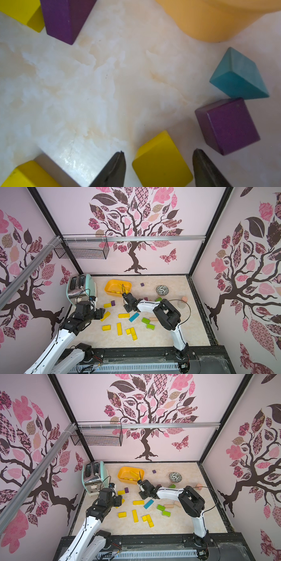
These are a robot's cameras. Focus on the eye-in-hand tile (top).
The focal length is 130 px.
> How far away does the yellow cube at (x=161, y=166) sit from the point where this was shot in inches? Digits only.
3.5
